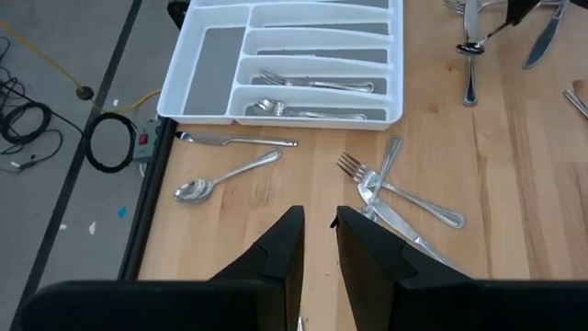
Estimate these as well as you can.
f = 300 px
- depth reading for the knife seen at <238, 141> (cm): 49.7
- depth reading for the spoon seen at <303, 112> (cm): 48.7
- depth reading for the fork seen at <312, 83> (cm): 50.3
